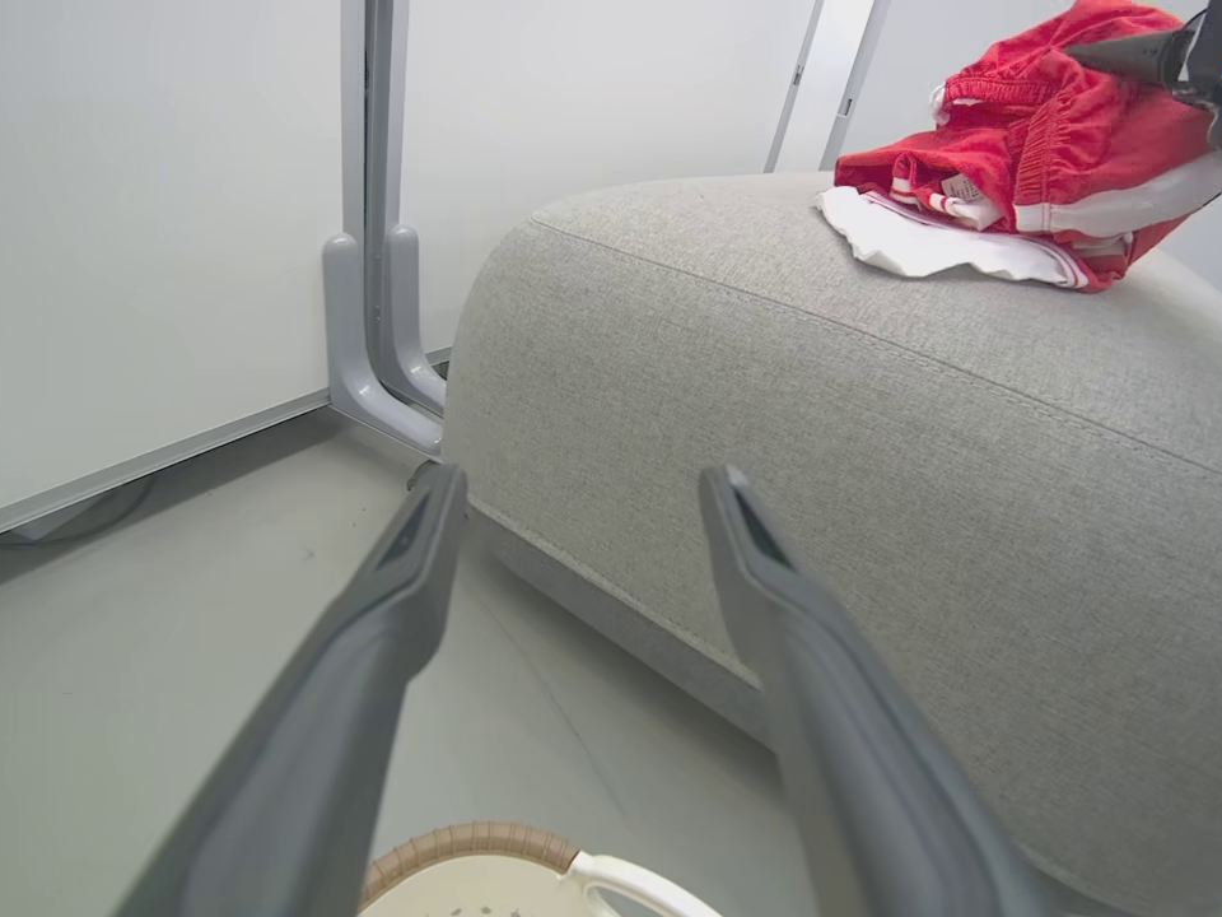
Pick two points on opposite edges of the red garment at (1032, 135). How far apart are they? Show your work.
Actual span ≈ 16.1 cm
Endpoints: (977, 61), (1128, 265)
Span in pixels = √((1128 − 977)² + (265 − 61)²) = 254 px
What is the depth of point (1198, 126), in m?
0.305
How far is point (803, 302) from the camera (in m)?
0.329
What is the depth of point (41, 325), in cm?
42.1
